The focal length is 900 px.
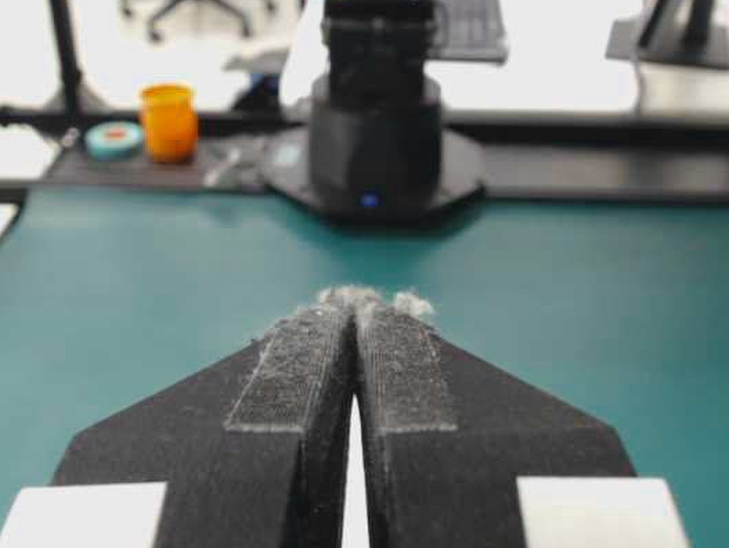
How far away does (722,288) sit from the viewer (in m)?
0.713

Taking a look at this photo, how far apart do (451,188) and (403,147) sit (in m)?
0.068

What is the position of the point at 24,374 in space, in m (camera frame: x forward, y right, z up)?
(0.594, -0.225, -0.066)

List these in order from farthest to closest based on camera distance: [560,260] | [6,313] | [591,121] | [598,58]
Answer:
[598,58] → [591,121] → [560,260] → [6,313]

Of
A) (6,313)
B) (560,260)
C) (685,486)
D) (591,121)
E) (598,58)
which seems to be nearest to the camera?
(685,486)

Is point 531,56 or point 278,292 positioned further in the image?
point 531,56

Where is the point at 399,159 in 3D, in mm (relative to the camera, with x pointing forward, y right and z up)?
(766, 29, 97)

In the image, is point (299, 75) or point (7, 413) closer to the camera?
point (7, 413)

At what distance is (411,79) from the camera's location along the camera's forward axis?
73.6 cm

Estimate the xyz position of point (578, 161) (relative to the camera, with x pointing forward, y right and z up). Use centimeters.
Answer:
(90.4, 21.5, 11.3)

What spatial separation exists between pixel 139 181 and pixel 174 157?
61 mm

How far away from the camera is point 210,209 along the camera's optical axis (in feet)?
2.617

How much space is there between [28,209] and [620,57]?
793 mm

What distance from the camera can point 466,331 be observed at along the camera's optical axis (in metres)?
0.652

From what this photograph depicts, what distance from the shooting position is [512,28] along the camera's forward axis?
4.238ft

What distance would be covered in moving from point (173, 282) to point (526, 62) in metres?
0.656

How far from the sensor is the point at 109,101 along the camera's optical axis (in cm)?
100.8

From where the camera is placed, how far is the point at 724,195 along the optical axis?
84.4cm

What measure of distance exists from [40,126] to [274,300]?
0.423m

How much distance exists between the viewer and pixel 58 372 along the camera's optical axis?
1.959 feet

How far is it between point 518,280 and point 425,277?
0.242ft

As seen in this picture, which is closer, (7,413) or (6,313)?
(7,413)

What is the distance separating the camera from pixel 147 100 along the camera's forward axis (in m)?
0.885
